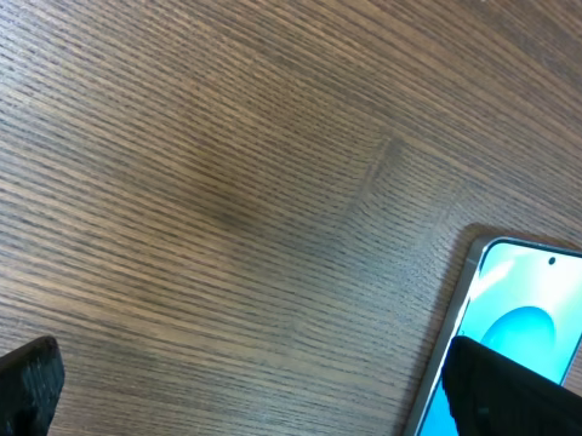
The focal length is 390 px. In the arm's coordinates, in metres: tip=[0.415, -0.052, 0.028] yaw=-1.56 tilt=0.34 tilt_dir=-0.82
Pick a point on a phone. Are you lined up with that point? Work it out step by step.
Phone: pixel (529, 290)
Spot straight below the gripper: (223, 291)
Offset right in the picture ≈ 0.125 m
Offset up in the picture ≈ -0.009 m
Picture right, in the arm's axes = (cos(yaw), sin(yaw)) = (cos(-1.56), sin(-1.56)) = (0.011, -1.000)
Picture up, in the arm's axes = (-sin(yaw), cos(yaw)) = (1.000, 0.011)
Move = offset right × picture right + offset up × picture up = 0.125 × (0.011, -1.000) + (-0.009) × (1.000, 0.011) = (-0.008, -0.125) m
Goal = tip + move = (0.415, -0.052) + (-0.008, -0.125) = (0.407, -0.177) m
Distance to move = √((-0.008)² + (-0.125)²) = 0.125 m
Lined up (within 0.02 m)? 0.125 ≥ 0.02, so no
